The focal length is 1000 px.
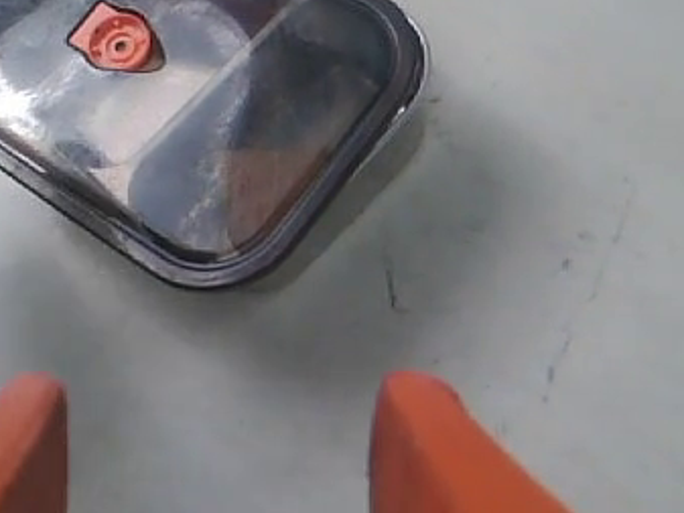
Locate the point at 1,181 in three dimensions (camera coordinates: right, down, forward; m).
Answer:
(-0.184, -0.040, 0.525)

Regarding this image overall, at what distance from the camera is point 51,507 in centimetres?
10.8

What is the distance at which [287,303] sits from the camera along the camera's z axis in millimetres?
466

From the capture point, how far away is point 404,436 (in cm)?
10.6

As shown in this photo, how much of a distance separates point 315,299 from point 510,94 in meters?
0.134

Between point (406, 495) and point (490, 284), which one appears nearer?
point (406, 495)

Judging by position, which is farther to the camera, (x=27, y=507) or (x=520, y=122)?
(x=520, y=122)

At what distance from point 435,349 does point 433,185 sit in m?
0.078

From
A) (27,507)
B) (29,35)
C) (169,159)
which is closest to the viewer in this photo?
(27,507)

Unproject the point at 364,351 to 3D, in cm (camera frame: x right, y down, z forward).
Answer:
(0.9, 4.2, 44.9)

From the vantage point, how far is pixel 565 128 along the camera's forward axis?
0.469 metres

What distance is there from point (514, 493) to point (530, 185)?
0.378 metres

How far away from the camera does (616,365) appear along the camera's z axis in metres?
0.427

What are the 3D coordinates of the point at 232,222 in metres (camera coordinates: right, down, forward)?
(-0.045, -0.014, 0.409)

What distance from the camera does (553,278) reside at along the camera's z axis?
1.458ft

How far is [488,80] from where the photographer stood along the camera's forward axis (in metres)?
0.486

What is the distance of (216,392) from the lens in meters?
0.457

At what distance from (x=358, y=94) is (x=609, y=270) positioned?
13.0cm

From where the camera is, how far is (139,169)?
429 mm

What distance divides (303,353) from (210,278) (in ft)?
0.238

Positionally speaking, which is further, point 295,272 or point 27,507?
point 295,272

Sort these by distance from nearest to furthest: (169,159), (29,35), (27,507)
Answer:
(27,507) → (169,159) → (29,35)

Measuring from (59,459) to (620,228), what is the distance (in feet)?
1.213
